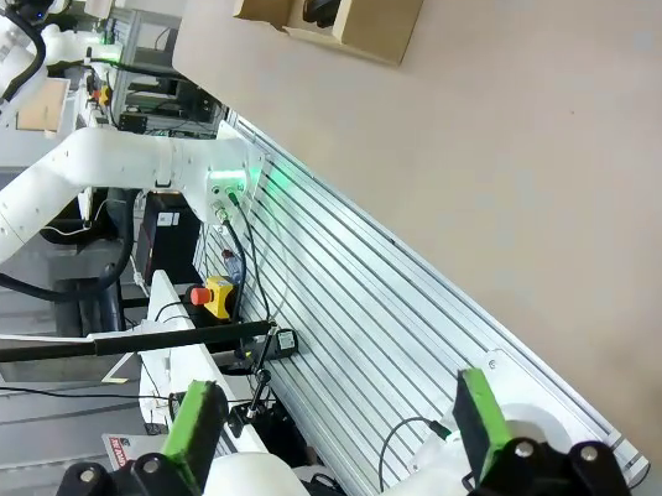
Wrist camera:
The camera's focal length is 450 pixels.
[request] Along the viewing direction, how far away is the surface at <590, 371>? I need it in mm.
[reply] 291 mm.
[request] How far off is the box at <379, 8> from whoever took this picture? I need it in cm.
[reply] 37.7 cm.
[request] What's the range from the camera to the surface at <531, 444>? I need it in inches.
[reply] 3.7 in.
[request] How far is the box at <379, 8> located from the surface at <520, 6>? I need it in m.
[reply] 0.131 m.
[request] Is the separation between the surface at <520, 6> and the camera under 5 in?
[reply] No.
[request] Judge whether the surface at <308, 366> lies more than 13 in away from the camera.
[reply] Yes.
